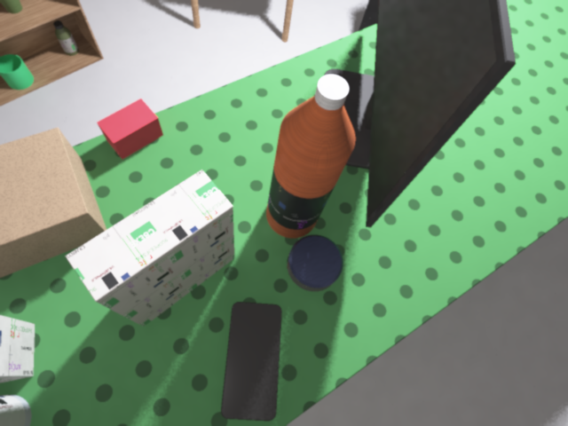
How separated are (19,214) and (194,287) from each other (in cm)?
25.2

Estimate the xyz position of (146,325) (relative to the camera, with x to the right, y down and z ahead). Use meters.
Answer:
(-0.199, 0.163, 0.553)

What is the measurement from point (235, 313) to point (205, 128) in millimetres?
339

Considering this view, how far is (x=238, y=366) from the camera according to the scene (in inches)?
21.12

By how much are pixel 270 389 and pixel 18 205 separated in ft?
1.388

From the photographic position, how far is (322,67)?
785 mm

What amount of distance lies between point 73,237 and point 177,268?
20.7 centimetres

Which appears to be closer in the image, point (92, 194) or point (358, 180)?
point (92, 194)

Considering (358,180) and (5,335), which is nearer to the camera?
(5,335)

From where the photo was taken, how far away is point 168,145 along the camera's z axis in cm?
67.4

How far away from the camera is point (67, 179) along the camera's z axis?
0.531 meters

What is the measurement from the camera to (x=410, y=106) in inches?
17.72

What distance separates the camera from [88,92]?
1444 millimetres

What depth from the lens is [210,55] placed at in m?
1.581

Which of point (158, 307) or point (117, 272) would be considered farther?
point (158, 307)

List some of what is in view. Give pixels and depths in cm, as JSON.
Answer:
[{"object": "can", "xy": [314, 263], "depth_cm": 58.1}, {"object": "box", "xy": [159, 251], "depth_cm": 39.1}, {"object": "bottle", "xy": [310, 159], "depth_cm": 41.2}, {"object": "block", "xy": [130, 128], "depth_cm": 62.1}]

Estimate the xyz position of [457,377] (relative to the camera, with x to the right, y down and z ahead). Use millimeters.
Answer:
(538, 511, 1180)

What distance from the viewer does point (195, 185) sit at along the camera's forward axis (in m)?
0.425
